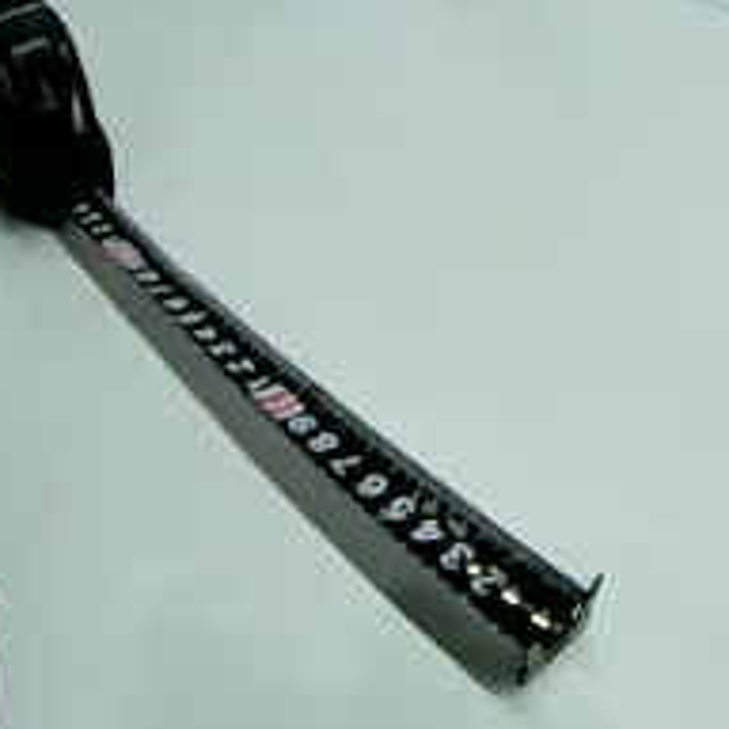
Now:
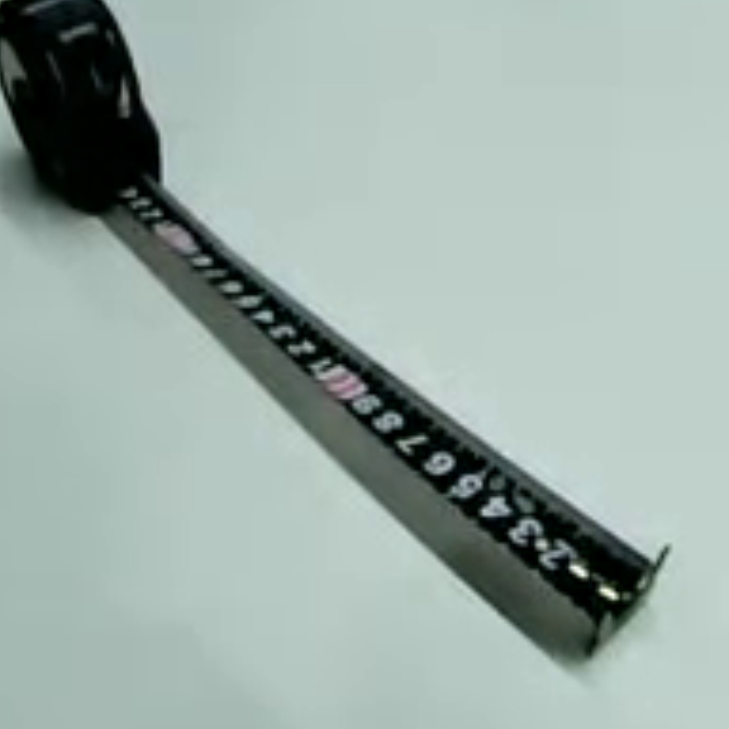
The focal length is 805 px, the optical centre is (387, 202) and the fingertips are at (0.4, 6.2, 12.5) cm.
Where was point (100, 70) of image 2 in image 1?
[51, 84]
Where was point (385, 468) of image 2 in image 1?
[319, 490]
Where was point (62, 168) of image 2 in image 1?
[13, 182]
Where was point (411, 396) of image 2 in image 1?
[347, 417]
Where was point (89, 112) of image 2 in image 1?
[39, 125]
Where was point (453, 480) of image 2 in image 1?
[385, 502]
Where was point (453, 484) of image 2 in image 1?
[385, 506]
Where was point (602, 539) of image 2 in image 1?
[535, 565]
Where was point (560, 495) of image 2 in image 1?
[493, 520]
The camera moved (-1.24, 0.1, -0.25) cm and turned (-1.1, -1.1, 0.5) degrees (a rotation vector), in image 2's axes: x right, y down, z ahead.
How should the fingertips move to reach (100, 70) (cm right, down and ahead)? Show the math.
In image 1: (51, 84)
Lens distortion: too large to triangulate
Estimated depth ≈ 29.6 cm
Right of the camera ≈ -11.2 cm
Down from the camera ≈ -5.1 cm
Offset = (right, down, depth) − fingertips = (-11.2, -5.1, 29.6) − (0.4, 6.2, 12.5) = (-11.6, -11.3, 17.1) cm
Is that point where the fingertips would close? no
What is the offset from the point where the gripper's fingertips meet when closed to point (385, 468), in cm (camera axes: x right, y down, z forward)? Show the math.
In image 1: (319, 490)
Lens distortion: small
With the camera's turn undone = (319, 490) rotated by (1.1, 1.1, -0.5) degrees = (337, 473)
Shift in x = 337 − 385 = -48 px
Pixels from centre = 337 − 387 = -50 px
Depth = (focal length × move right − pixels from centre × move ahead) ÷ shift = (805 × (-1.24) − (-50) × (-0.25)) ÷ (-48) = (-998.2 − 12.5) ÷ (-48) = -1010.7 ÷ (-48) = 21.1 cm
Right of the camera ≈ -0.1 cm
Down from the camera ≈ 7.2 cm
Offset = (right, down, depth) − fingertips = (-0.1, 7.2, 21.1) − (0.4, 6.2, 12.5) = (-0.5, 1.0, 8.6) cm
Is that point where the fingertips would close? no
